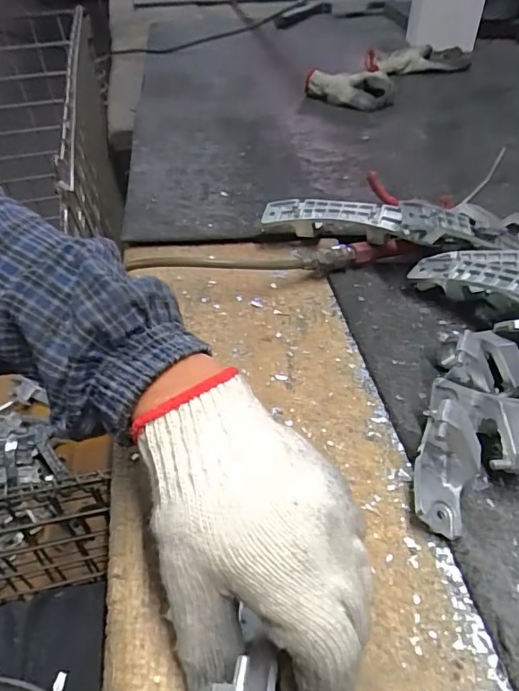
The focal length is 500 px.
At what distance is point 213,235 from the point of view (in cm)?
54.8

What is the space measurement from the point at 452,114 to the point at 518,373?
58.1cm

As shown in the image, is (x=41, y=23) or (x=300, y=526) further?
(x=41, y=23)

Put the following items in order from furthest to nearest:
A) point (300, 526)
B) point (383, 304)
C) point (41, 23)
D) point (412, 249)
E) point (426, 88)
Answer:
point (41, 23) → point (426, 88) → point (412, 249) → point (383, 304) → point (300, 526)

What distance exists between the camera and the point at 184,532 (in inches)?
8.60

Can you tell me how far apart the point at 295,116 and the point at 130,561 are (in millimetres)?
747

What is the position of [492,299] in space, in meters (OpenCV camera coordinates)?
(0.220, -0.043, 0.472)

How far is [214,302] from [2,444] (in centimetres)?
74.1

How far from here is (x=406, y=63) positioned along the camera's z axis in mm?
961

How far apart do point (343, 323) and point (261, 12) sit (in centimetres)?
175.7

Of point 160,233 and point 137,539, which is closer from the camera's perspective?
point 137,539

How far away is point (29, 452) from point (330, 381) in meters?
0.835

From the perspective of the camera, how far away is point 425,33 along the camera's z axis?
41.65 inches

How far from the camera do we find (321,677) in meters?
0.196

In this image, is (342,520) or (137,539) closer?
(342,520)

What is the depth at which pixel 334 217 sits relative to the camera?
19.32 inches

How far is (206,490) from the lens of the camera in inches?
8.64

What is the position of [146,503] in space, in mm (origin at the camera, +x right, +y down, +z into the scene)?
(-71, 99, 314)

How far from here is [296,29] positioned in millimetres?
1324

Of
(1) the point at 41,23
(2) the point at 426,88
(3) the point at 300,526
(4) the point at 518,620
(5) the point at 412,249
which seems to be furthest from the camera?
(1) the point at 41,23

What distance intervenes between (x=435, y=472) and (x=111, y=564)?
203 millimetres

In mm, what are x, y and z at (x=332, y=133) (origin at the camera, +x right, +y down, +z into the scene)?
(115, -334, 789)

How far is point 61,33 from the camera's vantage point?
1.029 m
